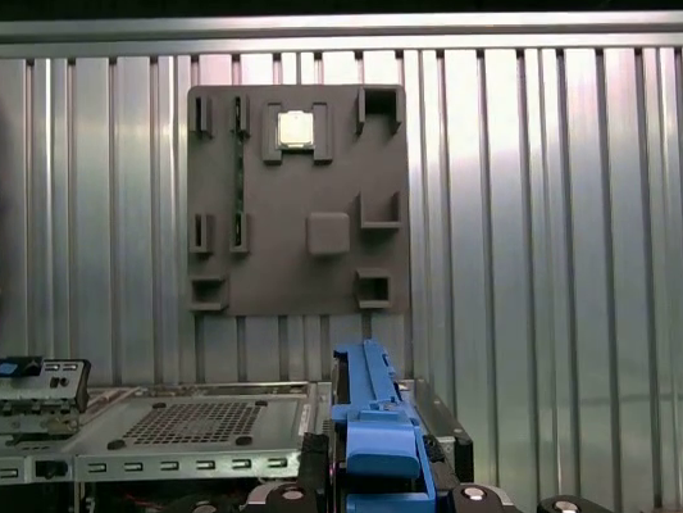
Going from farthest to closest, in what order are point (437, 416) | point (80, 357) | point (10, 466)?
point (80, 357)
point (437, 416)
point (10, 466)

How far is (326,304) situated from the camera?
47.6 cm

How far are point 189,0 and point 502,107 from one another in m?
1.094

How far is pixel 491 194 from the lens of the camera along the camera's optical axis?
48.7 cm

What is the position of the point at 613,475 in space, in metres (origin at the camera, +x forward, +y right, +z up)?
(0.491, 0.263, -0.212)

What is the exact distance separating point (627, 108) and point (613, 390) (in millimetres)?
276

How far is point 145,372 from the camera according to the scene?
0.478 metres

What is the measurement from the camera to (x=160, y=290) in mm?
479

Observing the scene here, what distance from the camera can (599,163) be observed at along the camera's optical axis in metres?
0.489

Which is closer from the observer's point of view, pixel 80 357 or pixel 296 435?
pixel 296 435

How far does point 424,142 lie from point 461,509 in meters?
0.418

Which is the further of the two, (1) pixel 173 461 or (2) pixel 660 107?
(2) pixel 660 107

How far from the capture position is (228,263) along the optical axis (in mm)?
472

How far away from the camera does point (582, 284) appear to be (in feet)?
1.603

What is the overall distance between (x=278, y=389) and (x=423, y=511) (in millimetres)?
351

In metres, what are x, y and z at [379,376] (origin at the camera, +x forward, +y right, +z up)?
(0.194, 0.015, -0.046)

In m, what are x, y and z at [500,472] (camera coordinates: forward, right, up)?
(0.487, 0.152, -0.206)

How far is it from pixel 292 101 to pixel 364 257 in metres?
0.159

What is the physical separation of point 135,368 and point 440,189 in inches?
13.20

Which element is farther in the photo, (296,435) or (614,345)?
(614,345)

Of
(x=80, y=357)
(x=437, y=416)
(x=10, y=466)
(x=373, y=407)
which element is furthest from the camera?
(x=80, y=357)

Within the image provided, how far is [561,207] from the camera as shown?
48.8cm

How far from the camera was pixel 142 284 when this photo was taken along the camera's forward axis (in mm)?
479
